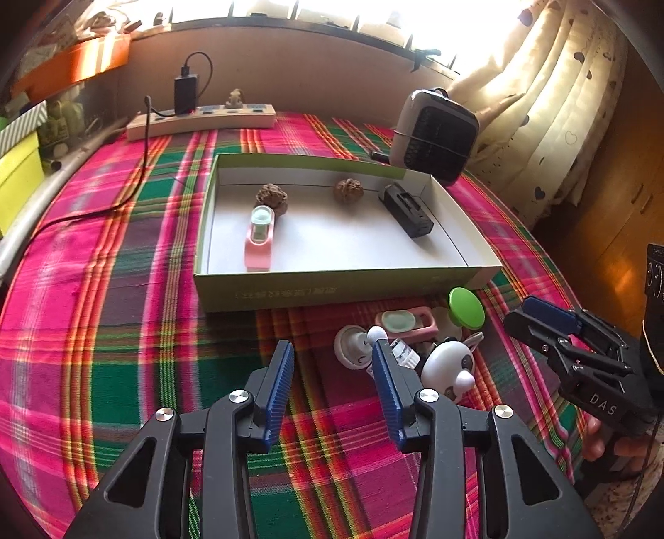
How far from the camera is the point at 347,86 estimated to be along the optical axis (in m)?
0.458

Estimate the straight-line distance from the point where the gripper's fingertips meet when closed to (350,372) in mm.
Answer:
24

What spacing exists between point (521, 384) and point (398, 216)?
7.80 inches

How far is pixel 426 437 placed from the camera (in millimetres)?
63

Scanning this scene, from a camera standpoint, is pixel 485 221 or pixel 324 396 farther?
pixel 485 221

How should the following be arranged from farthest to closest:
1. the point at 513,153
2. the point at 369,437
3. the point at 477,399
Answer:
the point at 513,153 > the point at 477,399 > the point at 369,437

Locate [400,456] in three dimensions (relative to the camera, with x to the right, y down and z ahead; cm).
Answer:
(3.8, 9.7, 11.4)

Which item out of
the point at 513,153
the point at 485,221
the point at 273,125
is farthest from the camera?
the point at 513,153

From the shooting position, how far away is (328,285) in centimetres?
14.6

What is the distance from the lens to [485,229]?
12.10 inches

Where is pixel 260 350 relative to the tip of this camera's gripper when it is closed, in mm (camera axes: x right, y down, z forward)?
(-40, 4, 6)

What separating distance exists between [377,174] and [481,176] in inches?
24.68

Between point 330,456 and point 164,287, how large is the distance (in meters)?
0.144

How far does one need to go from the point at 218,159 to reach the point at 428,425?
241mm

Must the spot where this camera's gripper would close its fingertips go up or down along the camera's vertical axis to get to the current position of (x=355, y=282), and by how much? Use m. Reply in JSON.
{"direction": "up", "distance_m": 0.034}

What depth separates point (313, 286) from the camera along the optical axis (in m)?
0.143

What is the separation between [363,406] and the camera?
0.131m

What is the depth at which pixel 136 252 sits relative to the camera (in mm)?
153

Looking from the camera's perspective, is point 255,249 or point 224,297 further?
point 255,249

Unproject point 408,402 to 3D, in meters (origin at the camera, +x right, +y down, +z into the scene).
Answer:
(0.025, 0.040, 0.075)

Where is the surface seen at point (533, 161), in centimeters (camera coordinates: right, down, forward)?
(67.5, -40.7, 58.8)

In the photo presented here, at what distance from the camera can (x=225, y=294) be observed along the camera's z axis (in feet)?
0.425

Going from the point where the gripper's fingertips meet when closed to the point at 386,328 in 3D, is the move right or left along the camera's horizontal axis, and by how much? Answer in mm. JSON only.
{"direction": "right", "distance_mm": 31}

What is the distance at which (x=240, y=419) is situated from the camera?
0.227 feet

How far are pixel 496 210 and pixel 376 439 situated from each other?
1.409 feet

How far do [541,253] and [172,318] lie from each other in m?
0.515

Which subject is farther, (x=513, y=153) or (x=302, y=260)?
(x=513, y=153)
